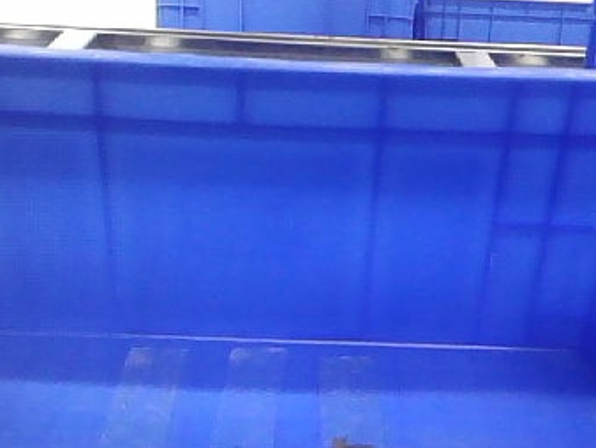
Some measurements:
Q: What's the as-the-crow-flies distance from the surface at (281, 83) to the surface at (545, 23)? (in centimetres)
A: 99.2cm.
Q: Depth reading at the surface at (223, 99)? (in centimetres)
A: 41.1cm.
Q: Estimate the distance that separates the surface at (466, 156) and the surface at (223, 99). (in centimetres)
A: 12.0cm.
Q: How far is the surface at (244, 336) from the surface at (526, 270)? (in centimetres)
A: 15.4cm.
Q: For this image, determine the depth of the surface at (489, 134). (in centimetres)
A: 41.5cm.
